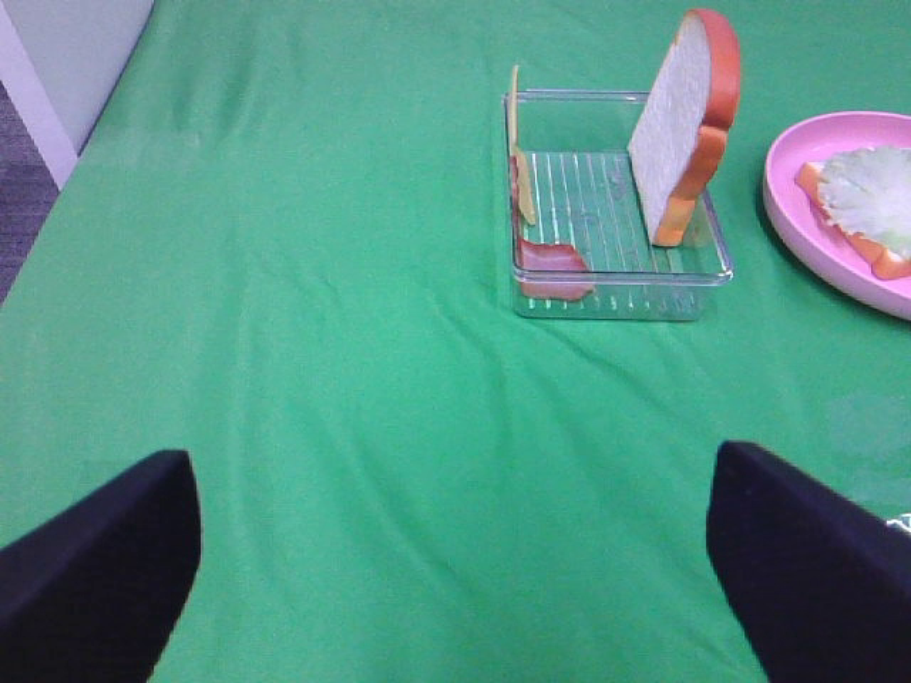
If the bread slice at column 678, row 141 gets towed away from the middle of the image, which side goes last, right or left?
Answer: left
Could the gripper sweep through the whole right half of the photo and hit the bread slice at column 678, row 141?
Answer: yes
